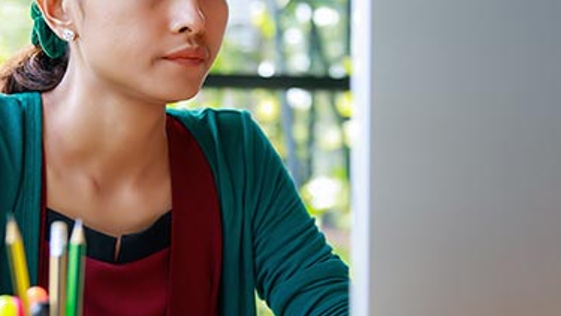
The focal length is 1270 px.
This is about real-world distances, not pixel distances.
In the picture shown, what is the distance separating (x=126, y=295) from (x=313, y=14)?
1.96 metres

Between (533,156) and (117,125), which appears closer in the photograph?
(533,156)

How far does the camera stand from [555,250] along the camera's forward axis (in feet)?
2.25

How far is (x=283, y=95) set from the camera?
3414 mm

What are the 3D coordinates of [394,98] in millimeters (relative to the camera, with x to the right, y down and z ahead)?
(57, -30, 635)

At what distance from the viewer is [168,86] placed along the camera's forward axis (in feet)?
4.77

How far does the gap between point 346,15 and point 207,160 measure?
5.82 ft

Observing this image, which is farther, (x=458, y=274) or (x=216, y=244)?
(x=216, y=244)

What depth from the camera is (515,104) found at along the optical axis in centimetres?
67

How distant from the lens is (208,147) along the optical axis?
1.66m

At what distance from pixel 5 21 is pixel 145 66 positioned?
1.79 metres

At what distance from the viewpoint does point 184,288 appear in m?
1.55

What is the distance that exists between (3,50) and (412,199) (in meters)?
2.64

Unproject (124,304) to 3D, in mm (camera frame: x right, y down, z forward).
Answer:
(-187, 177, 1519)

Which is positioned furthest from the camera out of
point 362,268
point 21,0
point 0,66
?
point 21,0

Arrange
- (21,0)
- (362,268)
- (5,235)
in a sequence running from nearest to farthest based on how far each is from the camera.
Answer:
(362,268)
(5,235)
(21,0)

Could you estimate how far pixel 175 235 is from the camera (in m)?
1.56

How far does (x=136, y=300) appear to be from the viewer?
153 centimetres

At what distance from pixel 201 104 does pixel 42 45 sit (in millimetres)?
1448

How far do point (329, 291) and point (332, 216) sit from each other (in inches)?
74.0

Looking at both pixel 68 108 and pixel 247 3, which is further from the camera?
pixel 247 3

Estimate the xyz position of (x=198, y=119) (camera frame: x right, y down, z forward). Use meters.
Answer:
(-0.11, -0.05, 1.72)

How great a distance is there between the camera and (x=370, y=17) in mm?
629
